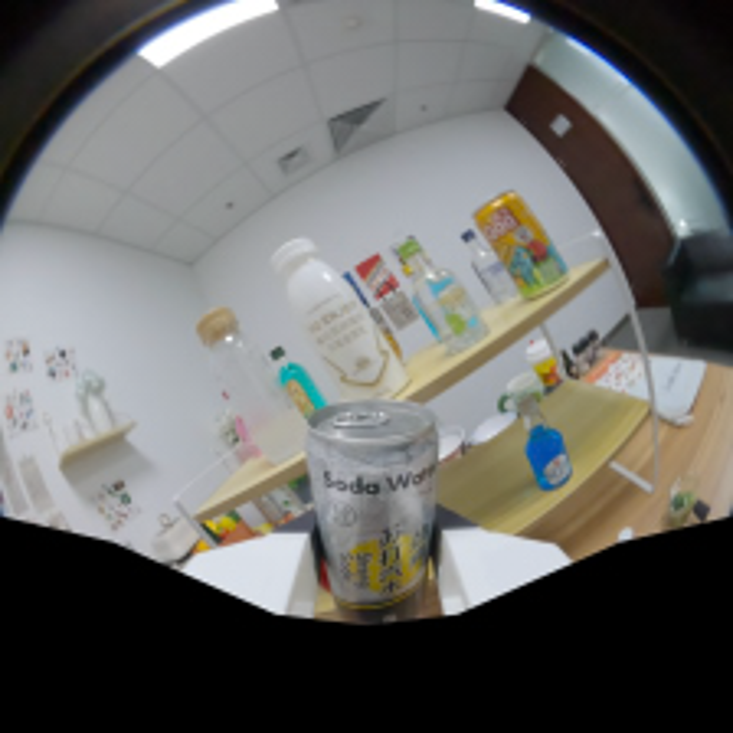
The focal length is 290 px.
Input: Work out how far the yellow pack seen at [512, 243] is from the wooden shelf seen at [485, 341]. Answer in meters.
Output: 0.092 m
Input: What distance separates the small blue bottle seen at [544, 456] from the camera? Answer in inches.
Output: 8.3 in
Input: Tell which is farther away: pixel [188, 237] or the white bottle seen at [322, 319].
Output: pixel [188, 237]
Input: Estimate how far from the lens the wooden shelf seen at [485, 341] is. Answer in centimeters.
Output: 19.5 cm
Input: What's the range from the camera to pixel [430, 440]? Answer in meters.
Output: 0.092 m
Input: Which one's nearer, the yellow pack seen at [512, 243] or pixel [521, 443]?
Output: the yellow pack seen at [512, 243]
